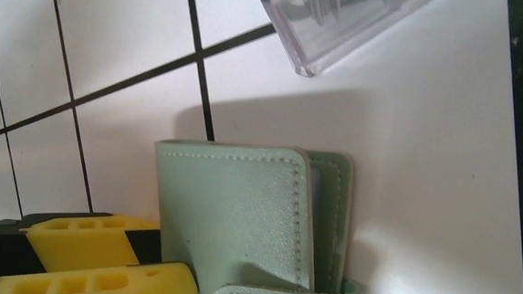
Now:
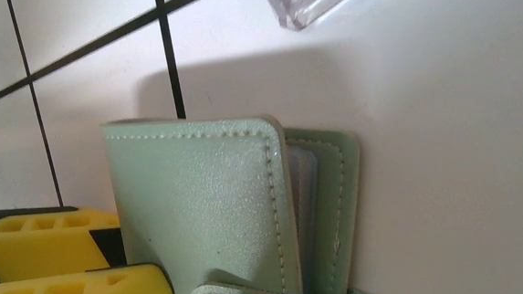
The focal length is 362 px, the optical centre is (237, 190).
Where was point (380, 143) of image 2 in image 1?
[371, 165]
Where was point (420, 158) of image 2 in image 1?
[401, 176]
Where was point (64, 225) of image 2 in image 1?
[103, 226]
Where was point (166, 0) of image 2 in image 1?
[204, 48]
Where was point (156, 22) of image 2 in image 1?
[194, 64]
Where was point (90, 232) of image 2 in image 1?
[126, 232]
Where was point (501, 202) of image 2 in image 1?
[460, 210]
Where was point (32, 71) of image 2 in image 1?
[76, 97]
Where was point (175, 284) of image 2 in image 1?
[202, 281]
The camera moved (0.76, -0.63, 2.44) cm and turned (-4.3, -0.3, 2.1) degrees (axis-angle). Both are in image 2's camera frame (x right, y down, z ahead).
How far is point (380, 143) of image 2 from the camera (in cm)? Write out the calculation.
In image 1: (371, 165)
Lens distortion: small
With the camera's turn undone = (371, 165) rotated by (4.3, 0.3, -2.1) degrees = (373, 132)
Parallax in y = 132 − 143 = -11 px
Pixels from centre = 132 − 190 = -58 px
Depth = (focal length × move down − pixels from centre × move ahead) ÷ parallax = (362 × (-0.63) − (-58) × 2.44) ÷ (-11) = (-228.06 − (-141.52)) ÷ (-11) = -86.54 ÷ (-11) = 7.9 cm
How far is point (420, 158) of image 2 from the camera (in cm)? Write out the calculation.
In image 1: (401, 176)
Lens distortion: small
With the camera's turn undone = (401, 176) rotated by (4.3, 0.3, -2.1) degrees = (403, 142)
Parallax in x = 403 − 420 = -17 px
Pixels from centre = 403 − 237 = 166 px
Depth = (focal length × move right − pixels from centre × move ahead) ÷ parallax = (362 × 0.76 − 166 × 2.44) ÷ (-17) = (275.12 − 405.04) ÷ (-17) = -129.92 ÷ (-17) = 7.6 cm
